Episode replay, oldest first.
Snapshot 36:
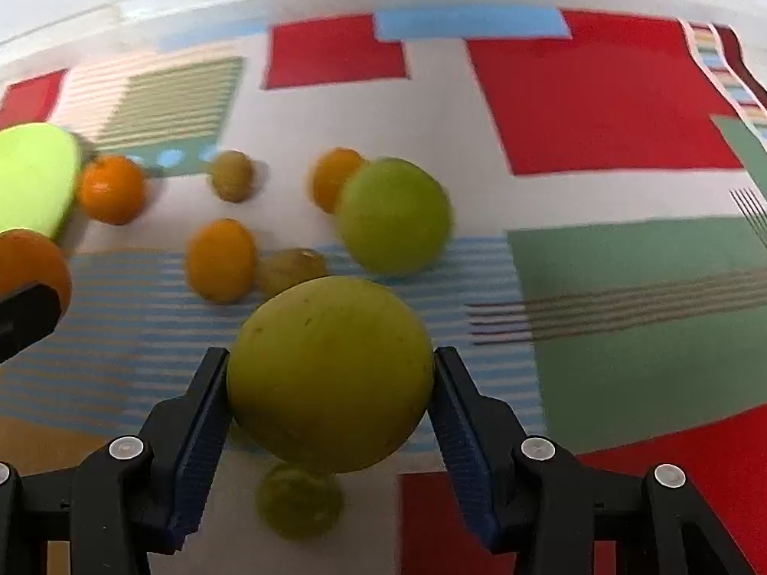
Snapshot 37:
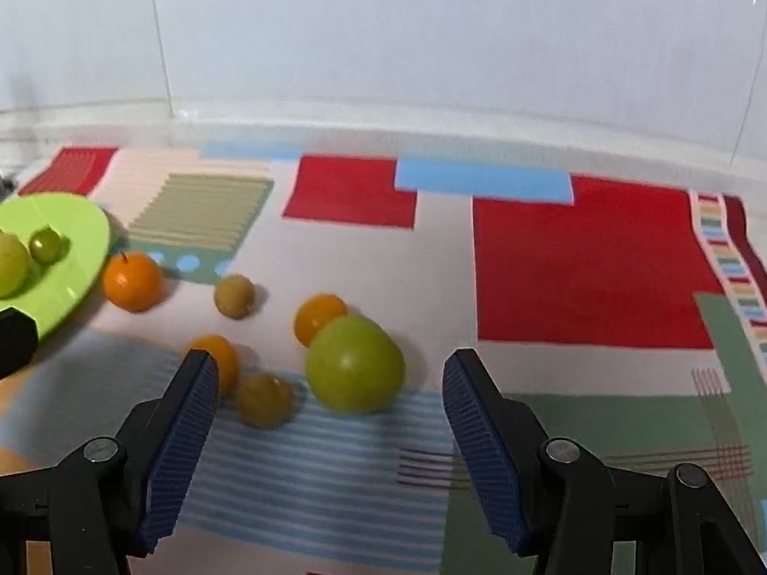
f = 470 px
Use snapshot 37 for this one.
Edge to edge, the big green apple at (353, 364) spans 5.1 cm.
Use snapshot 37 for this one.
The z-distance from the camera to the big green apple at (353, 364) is 20.9 cm.
